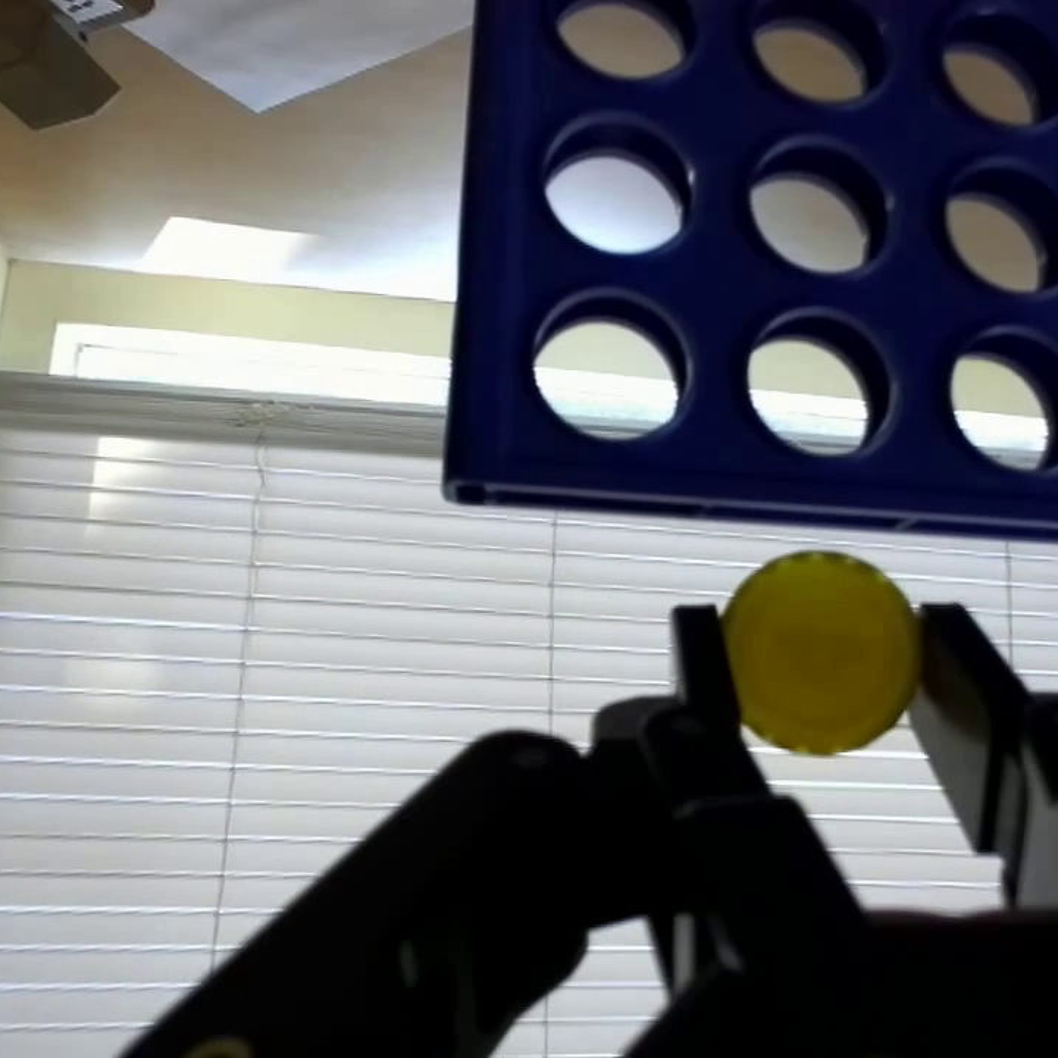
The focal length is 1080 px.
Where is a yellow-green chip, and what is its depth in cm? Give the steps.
Location: (817, 619)
Opposite edges: (802, 553), (848, 749)
Apparent size = √((848 - 802)² + (749 - 553)²) = 201 px
True size ≈ 2.9 cm
Distance = focal length · true size / apparent size = 1080 · 2.9 / 201 = 15.6 cm
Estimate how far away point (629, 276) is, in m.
0.173
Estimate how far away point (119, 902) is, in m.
0.643
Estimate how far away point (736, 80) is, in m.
0.182
